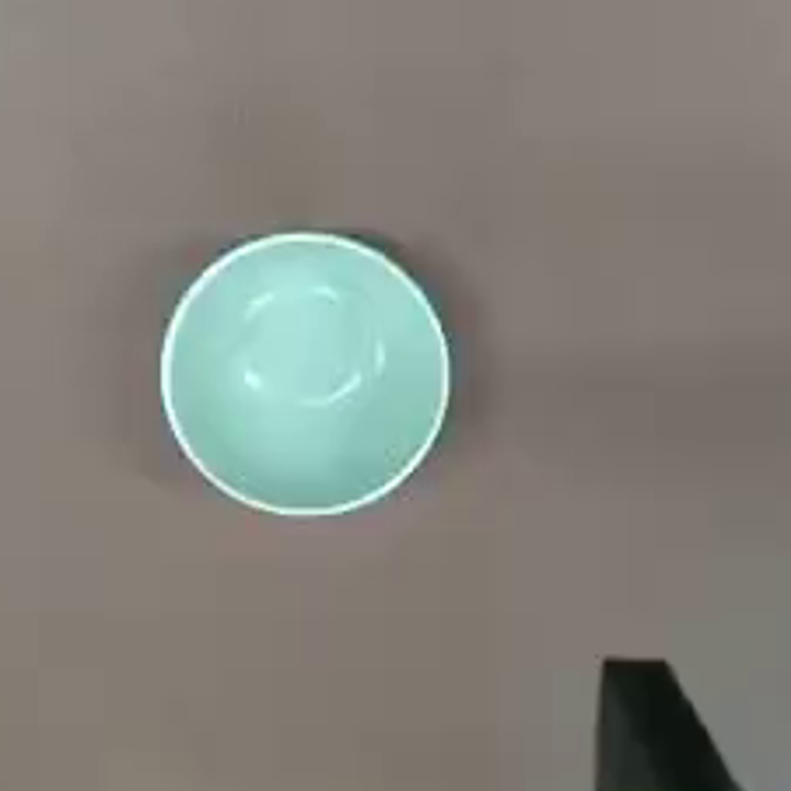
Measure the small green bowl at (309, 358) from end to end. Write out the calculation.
True size ≈ 12.4 cm
Endpoints: (162, 376), (449, 376)
Size in the image = 449 − 162 = 287 px
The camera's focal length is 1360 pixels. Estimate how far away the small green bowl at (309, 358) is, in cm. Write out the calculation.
Distance = focal length × true size / size in the image = 1360 × 12.4 / 287 = 58.8 cm
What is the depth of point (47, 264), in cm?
62.4
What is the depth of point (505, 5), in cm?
60.3
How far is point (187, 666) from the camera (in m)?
0.641
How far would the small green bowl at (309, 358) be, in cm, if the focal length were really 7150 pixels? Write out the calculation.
Distance = focal length × true size / size in the image = 7150 × 12.4 / 287 = 308.9 cm
